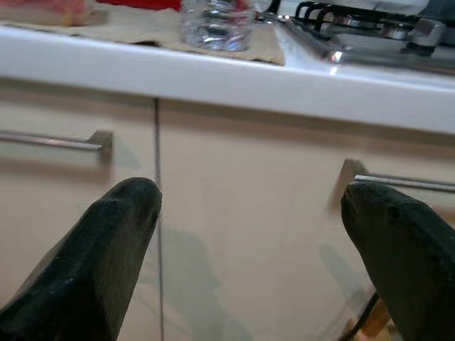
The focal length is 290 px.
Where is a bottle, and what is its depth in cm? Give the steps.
Position in the image: (216, 25)
Endpoints: (181, 25), (252, 25)
Apparent span = 252 - 181 = 71 px
Actual span ~ 6.0 cm
Distance = focal length * actual span / apparent span = 290 * 6.0 / 71 = 24.5 cm
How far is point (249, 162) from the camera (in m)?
0.28
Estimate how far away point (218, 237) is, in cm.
33.4
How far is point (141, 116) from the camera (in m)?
0.26
